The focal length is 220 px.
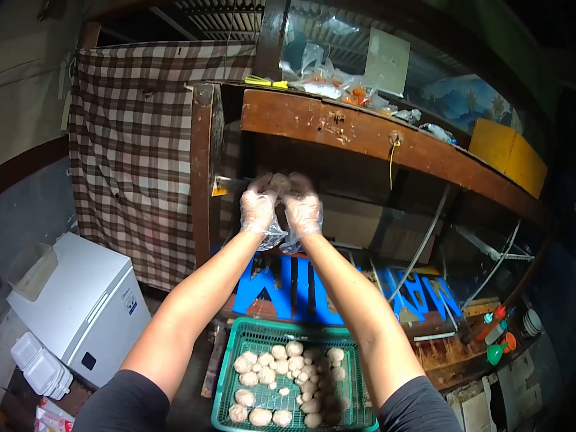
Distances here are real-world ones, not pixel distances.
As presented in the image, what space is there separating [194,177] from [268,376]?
0.491 meters

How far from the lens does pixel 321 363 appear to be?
500 millimetres

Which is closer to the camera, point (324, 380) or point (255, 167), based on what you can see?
point (324, 380)

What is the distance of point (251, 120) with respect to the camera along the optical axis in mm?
313

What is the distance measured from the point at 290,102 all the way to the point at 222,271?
282 millimetres

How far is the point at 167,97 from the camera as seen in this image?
601mm

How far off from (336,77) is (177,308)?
2.106 feet

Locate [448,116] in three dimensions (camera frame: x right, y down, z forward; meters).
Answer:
(1.743, -1.042, 1.748)

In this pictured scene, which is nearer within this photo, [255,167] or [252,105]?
[252,105]

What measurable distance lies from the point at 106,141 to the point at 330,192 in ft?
2.955

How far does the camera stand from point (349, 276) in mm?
345

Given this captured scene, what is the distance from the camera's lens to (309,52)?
0.446 m

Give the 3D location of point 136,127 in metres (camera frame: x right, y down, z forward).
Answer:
(-0.558, -0.333, 0.640)

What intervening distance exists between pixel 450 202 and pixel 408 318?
50.7 cm

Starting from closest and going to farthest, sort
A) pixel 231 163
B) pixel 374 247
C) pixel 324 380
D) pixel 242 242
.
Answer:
1. pixel 242 242
2. pixel 324 380
3. pixel 231 163
4. pixel 374 247

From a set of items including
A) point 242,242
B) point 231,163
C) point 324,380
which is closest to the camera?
point 242,242

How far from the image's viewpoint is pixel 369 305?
0.998 feet

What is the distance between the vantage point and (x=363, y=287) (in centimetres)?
32.8

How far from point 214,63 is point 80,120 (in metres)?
0.660

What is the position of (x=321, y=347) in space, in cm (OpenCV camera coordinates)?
(10.2, 38.2, 56.3)

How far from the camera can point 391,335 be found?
0.858 ft

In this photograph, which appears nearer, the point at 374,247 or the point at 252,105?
the point at 252,105

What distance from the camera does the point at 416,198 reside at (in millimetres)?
733
